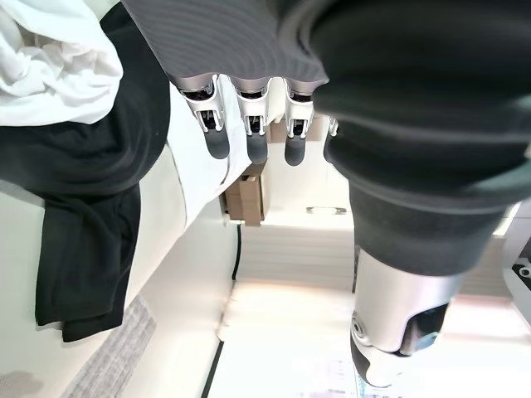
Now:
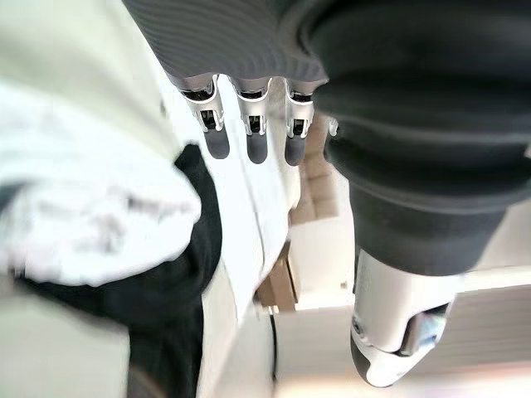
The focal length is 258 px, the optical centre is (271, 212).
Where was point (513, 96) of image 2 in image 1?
on the gripper
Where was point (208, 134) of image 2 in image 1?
on the gripper
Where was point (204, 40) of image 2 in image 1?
on the gripper
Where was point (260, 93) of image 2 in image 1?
on the gripper
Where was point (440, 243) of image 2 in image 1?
on the gripper
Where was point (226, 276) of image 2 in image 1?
[175, 173]
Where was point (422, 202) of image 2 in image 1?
on the gripper
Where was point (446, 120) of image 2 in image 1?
on the gripper
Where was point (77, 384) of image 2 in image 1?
out of view
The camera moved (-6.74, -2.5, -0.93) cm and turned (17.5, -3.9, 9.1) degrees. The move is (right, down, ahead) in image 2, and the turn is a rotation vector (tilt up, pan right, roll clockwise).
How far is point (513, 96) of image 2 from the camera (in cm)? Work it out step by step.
Match in image 1: it moves with the camera, so can't triangulate
Depth ≈ 4.0 cm
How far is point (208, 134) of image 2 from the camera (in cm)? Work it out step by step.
Match in image 1: it moves with the camera, so can't triangulate
Depth ≈ 15.8 cm
